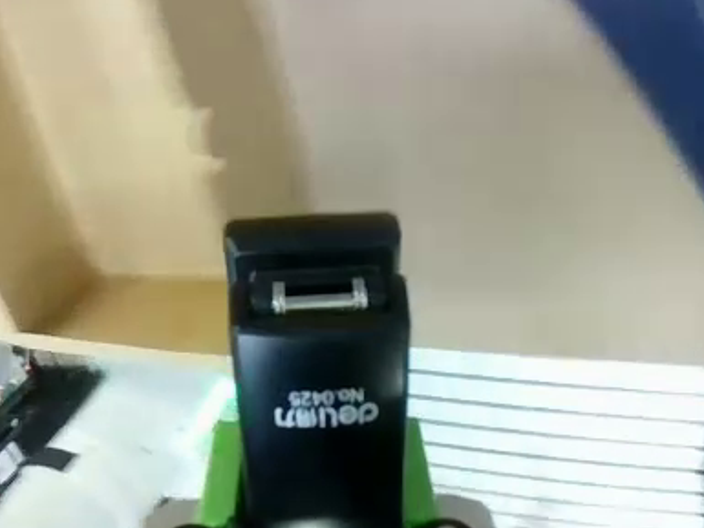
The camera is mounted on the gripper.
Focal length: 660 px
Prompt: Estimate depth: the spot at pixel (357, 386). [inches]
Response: 4 in

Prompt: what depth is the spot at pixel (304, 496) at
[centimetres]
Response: 11 cm

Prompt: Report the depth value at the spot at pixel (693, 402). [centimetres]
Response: 49 cm

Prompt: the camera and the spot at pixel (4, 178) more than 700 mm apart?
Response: no

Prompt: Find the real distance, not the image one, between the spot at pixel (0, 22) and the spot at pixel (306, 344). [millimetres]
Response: 367 mm

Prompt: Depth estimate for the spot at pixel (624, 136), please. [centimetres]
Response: 28 cm

